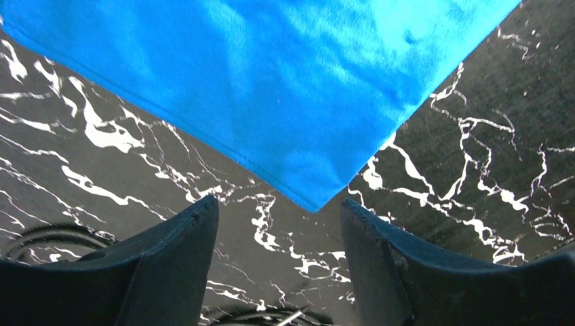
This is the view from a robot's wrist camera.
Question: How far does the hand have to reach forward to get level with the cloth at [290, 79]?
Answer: Still 7.3 centimeters.

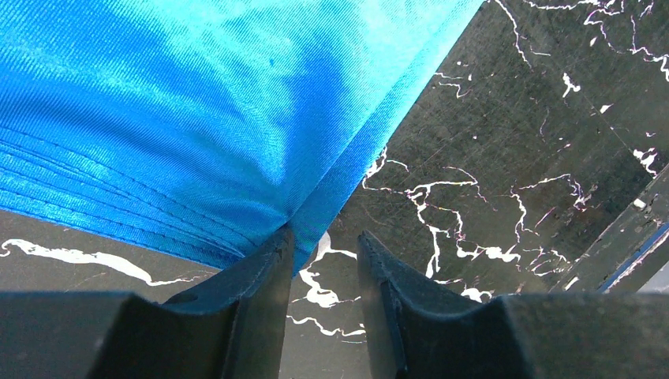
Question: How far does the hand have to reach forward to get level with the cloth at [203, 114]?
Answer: Still 0.7 centimeters.

